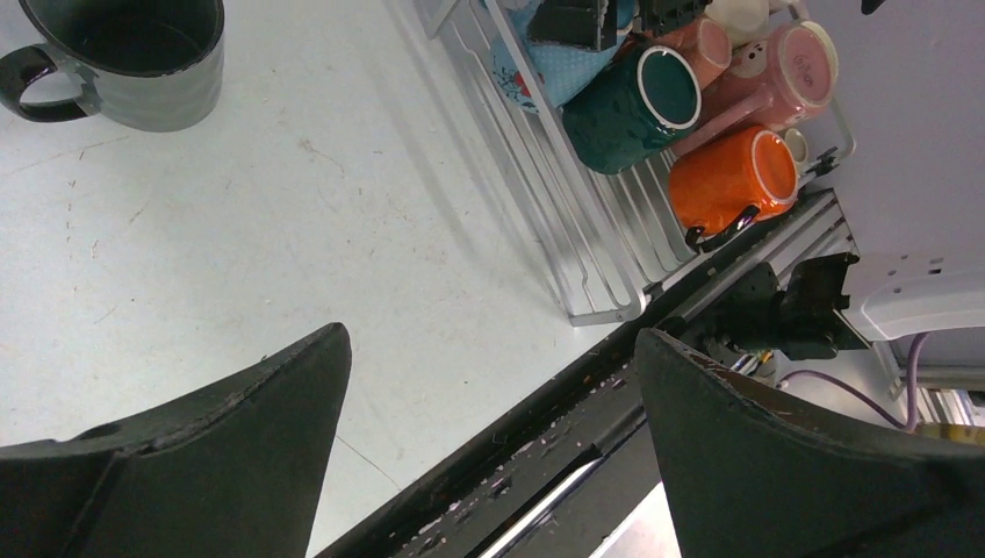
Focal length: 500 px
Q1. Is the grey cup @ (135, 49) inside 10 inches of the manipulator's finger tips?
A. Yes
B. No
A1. B

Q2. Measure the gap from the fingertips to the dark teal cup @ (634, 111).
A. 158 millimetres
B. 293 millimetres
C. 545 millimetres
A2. B

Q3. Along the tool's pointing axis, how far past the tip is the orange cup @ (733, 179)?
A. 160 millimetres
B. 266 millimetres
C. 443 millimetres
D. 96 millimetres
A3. B

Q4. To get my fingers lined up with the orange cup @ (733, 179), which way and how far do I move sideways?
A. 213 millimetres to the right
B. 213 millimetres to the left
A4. A

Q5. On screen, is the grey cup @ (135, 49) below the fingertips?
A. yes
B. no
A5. B

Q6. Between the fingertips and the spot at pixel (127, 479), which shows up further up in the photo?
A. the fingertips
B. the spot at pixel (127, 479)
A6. A

